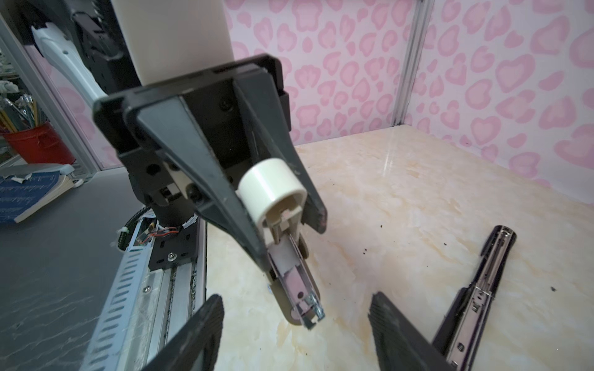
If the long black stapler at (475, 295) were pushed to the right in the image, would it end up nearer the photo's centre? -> no
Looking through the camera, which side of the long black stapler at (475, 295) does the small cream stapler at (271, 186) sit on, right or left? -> left
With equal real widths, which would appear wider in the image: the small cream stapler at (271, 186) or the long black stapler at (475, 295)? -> the small cream stapler
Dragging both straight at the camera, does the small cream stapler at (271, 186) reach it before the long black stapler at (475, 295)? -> yes
